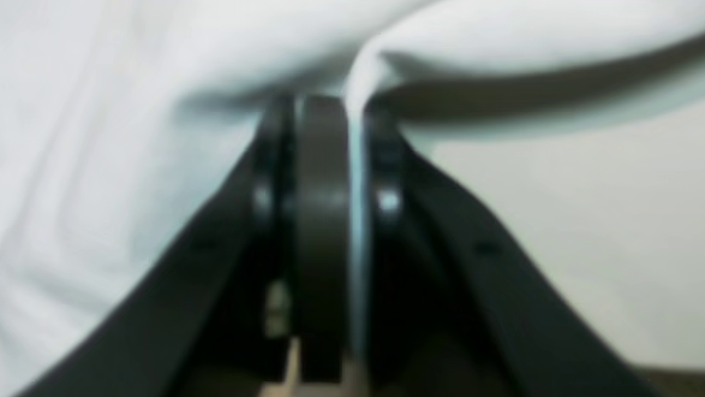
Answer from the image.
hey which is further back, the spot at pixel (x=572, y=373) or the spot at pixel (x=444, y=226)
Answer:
the spot at pixel (x=444, y=226)
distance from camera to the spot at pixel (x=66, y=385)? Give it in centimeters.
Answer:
approx. 6.2 cm
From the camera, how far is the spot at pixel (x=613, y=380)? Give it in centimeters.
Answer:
approx. 6.3 cm
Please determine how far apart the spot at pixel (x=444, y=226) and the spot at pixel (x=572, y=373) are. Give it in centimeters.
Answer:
approx. 2.7 cm
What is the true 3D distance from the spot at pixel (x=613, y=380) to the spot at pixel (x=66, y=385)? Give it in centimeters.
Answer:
approx. 5.2 cm
